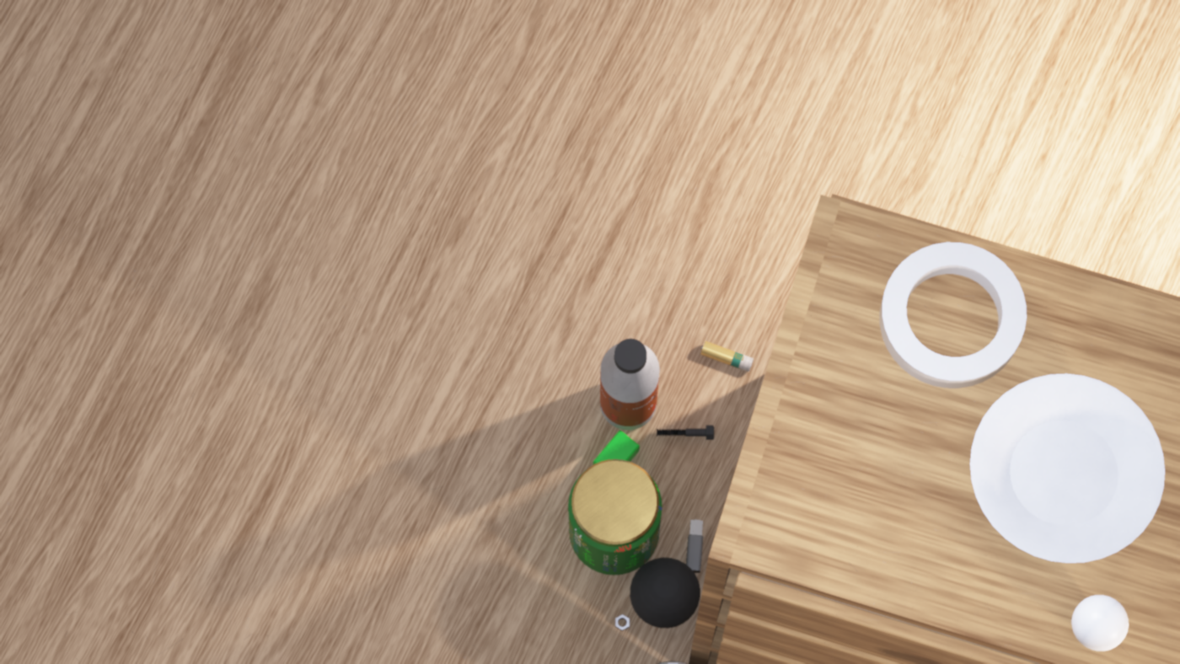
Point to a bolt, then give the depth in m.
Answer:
(689, 432), 2.876 m

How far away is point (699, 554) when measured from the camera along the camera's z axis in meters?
2.840

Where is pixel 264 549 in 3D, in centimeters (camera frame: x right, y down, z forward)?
(-31.2, 20.8, 285.5)

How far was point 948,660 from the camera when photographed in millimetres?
2352

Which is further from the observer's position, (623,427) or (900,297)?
(623,427)

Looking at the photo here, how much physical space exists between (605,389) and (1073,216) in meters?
0.518

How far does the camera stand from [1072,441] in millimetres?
2344

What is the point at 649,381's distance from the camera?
276.3cm

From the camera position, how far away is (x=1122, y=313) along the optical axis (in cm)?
237.7

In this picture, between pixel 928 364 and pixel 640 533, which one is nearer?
pixel 928 364

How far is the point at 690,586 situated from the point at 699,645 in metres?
0.109

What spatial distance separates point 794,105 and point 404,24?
400 mm

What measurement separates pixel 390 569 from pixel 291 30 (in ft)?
1.843

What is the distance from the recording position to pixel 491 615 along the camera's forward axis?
9.309 ft

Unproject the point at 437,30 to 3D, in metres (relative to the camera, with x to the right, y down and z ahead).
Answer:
(-0.153, -0.303, 3.001)

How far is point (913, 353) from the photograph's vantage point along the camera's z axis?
7.687ft

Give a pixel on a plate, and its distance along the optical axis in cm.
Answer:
(1067, 468), 233.8 cm

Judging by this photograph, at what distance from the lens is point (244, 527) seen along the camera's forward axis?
286.1cm
